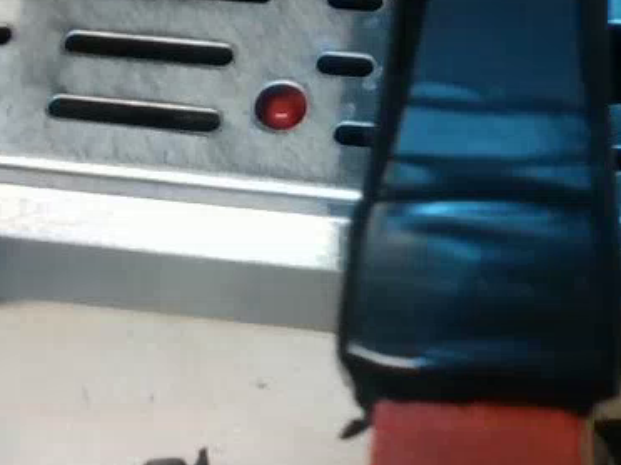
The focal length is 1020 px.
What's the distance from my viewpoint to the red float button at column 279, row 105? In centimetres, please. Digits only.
22.0

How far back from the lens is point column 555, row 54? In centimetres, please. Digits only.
9.9

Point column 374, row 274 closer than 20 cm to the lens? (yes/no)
Yes.

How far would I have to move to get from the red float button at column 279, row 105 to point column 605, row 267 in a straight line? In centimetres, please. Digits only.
13.6

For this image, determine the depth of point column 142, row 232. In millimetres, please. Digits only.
215

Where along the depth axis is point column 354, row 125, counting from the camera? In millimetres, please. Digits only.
215

